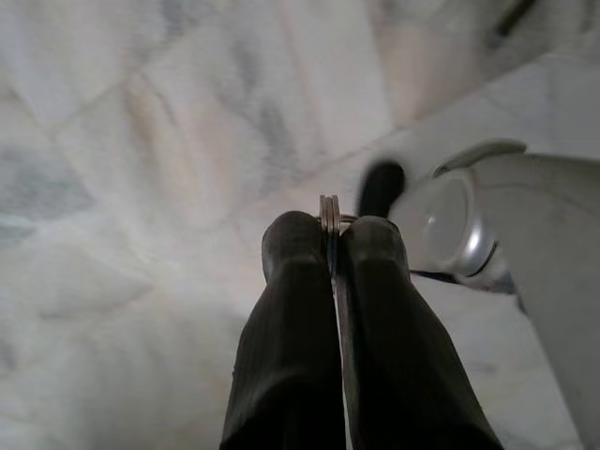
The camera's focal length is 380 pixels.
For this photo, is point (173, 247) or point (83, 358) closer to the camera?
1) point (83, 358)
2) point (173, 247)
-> 2
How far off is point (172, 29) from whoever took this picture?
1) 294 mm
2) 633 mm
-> 2
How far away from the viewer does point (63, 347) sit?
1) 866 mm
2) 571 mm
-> 1
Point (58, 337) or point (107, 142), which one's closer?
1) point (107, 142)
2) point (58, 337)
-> 1
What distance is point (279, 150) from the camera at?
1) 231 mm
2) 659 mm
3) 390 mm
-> 2
